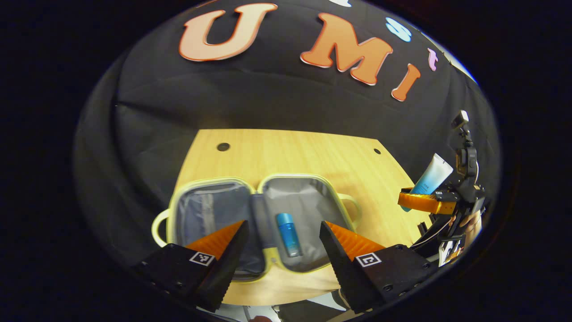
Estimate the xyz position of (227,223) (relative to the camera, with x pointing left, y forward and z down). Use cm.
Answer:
(15.3, 32.6, 18.1)

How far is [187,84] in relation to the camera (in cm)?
35.6

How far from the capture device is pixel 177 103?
0.407m

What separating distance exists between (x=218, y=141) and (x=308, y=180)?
0.482m

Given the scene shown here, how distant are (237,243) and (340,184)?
49.7 centimetres

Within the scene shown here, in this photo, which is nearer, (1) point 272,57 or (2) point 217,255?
(2) point 217,255

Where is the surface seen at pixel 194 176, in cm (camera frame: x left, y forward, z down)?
(34.8, 47.0, 5.6)

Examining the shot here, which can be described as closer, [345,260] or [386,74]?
[345,260]

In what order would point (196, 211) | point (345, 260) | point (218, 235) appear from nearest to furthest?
1. point (345, 260)
2. point (218, 235)
3. point (196, 211)

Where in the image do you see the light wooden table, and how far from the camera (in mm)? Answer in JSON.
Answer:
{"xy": [313, 157], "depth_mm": 625}

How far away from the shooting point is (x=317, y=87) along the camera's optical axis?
0.488 meters

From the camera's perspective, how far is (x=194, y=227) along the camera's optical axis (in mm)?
291

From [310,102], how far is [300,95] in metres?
0.064

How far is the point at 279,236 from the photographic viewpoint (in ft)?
1.047

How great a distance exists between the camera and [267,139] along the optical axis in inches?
26.69

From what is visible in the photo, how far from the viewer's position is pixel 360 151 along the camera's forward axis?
2.243 ft

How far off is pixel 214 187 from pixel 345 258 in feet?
1.320

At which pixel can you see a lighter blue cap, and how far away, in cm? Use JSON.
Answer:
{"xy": [284, 219], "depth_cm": 33.1}

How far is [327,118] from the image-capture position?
0.631 metres
